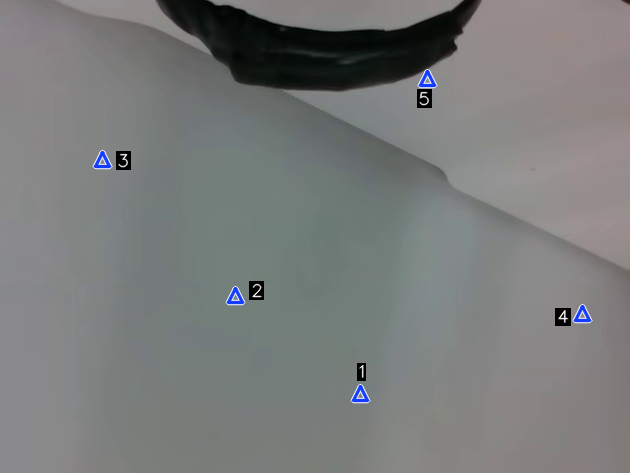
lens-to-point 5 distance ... 453 mm
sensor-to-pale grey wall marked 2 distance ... 493 mm
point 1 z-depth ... 566 mm
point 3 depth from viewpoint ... 439 mm
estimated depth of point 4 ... 802 mm
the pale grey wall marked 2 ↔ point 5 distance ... 229 mm
